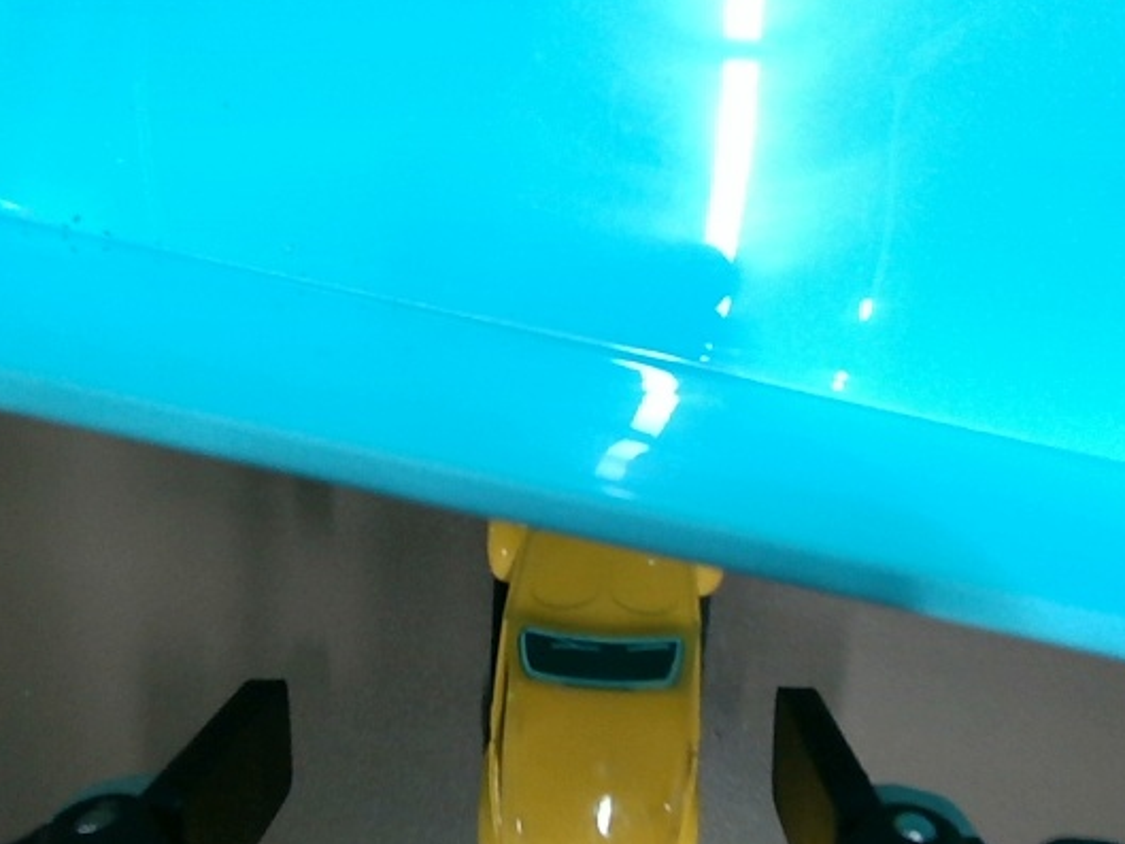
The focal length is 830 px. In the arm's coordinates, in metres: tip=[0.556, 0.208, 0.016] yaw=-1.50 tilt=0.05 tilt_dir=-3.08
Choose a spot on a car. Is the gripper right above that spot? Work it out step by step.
Car: at (600, 623)
Where the gripper would land: (533, 733)
Error right in the picture ≈ 0.014 m
Error up in the picture ≈ 0.025 m
Picture right, in the arm's axes = (cos(yaw), sin(yaw)) = (cos(-1.50), sin(-1.50)) = (0.071, -0.997)
Picture up, in the arm's axes = (-sin(yaw), cos(yaw)) = (0.997, 0.071)
Move = error right × picture right + error up × picture up = 0.014 × (0.071, -0.997) + 0.025 × (0.997, 0.071) = (0.026, -0.012) m
Goal = tip + move = (0.556, 0.208) + (0.026, -0.012) = (0.582, 0.196) m
Length of the move = √(0.026² + (-0.012)²) = 0.029 m
Lined up (within 0.02 m)? 0.029 ≥ 0.02, so no
